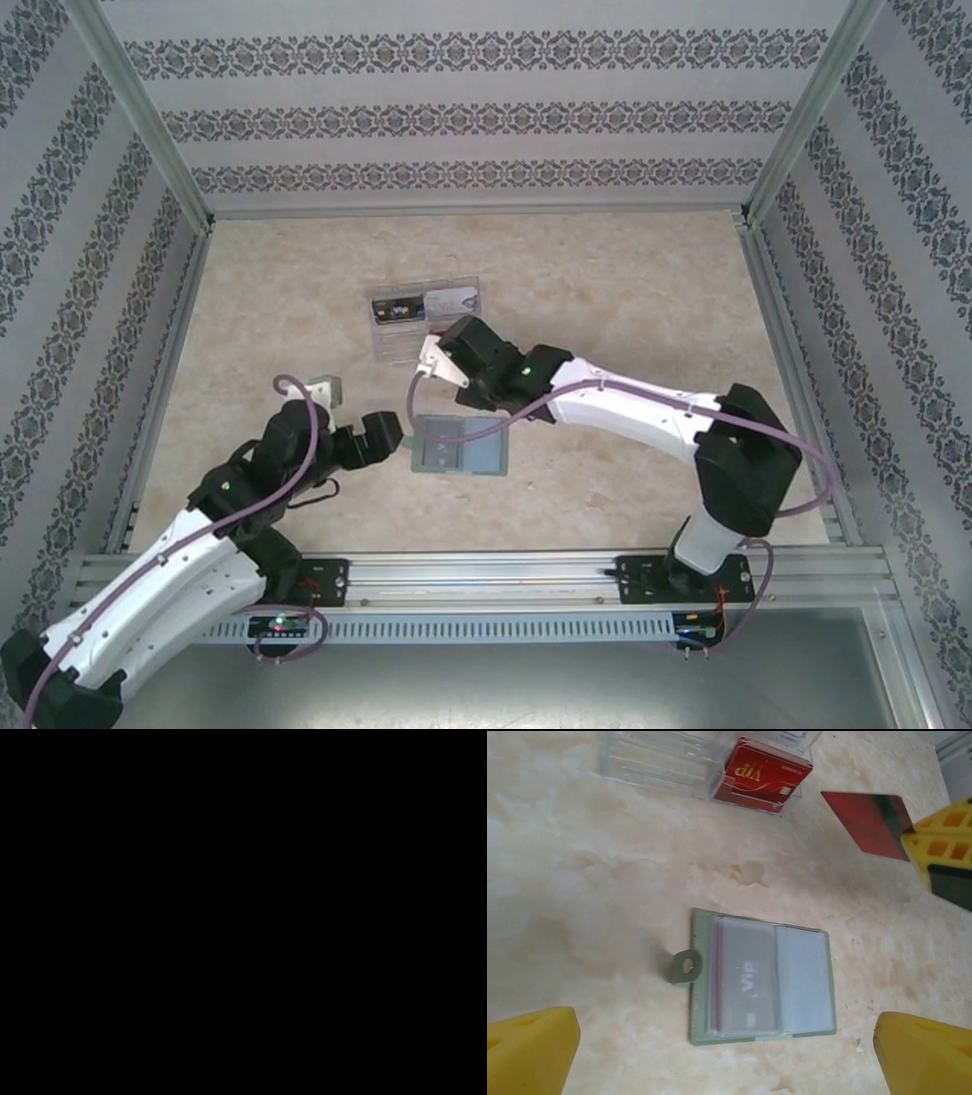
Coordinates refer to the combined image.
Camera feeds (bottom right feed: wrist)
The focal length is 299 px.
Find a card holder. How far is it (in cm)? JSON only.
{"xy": [760, 985], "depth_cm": 25.5}
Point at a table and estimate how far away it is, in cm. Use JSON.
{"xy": [585, 883], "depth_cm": 20.9}
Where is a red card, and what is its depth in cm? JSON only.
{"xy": [862, 820], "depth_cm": 20.1}
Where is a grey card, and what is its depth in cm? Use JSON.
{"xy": [745, 985], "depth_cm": 24.7}
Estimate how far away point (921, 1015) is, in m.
0.387
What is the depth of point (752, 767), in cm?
27.1
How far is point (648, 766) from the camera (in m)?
0.260
